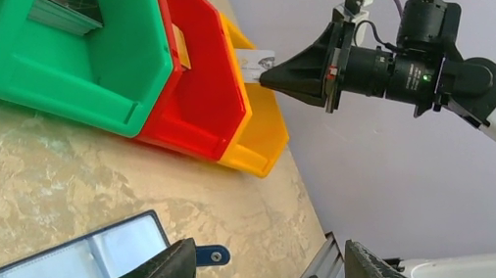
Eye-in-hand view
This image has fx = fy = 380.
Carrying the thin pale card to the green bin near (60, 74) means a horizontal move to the left in the frame.
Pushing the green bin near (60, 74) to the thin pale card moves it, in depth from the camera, farther
